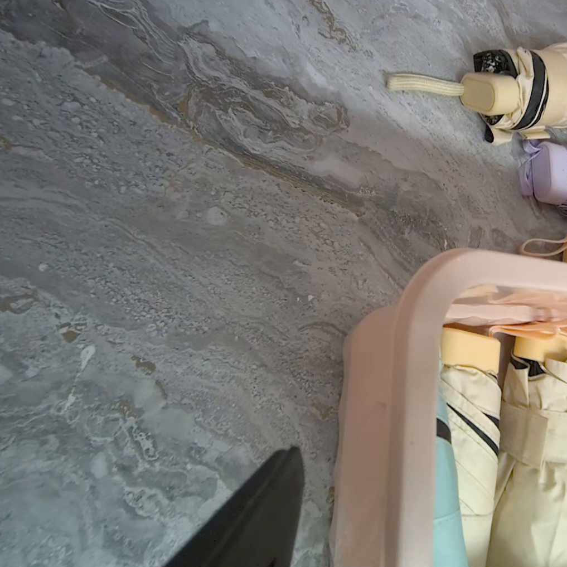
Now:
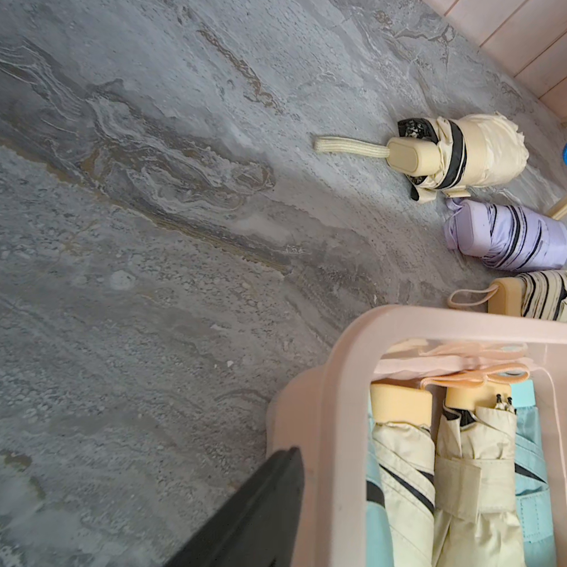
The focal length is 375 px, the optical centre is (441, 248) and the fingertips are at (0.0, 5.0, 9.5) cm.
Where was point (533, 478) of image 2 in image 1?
out of view
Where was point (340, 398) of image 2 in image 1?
[412, 339]
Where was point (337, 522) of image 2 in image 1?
[408, 455]
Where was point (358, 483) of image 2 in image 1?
[428, 421]
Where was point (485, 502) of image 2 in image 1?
[550, 451]
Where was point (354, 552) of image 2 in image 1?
[423, 482]
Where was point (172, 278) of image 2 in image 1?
[258, 215]
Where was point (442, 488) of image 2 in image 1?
[507, 432]
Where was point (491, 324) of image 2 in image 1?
out of view
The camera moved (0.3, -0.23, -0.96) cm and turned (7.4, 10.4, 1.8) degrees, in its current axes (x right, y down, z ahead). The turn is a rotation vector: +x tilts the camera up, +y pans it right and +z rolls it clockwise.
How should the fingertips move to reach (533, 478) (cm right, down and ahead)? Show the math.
Same point in image 1: out of view, so can't triangulate
Estimated depth ~ 29.9 cm
Right of the camera ~ 7.4 cm
Down from the camera ~ 17.2 cm
Offset = (right, down, depth) - fingertips = (7.4, 17.2, 29.9) - (0.0, 5.0, 9.5) = (7.4, 12.2, 20.4) cm
Between the fingers? no
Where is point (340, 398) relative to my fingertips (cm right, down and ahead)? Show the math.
Same point in image 1: (412, 339)
Lens distortion: small
Without the rotation = (412, 339) rotated by (-7.4, -10.4, -1.8) degrees = (343, 398)
Disparity in x = 343 - 340 = 3 px, too small to triangulate
Estimated depth ~ 11.3 cm
Right of the camera ~ -3.0 cm
Down from the camera ~ 4.2 cm
Offset = (right, down, depth) - fingertips = (-3.0, 4.2, 11.3) - (0.0, 5.0, 9.5) = (-3.0, -0.8, 1.8) cm
Between the fingers? no
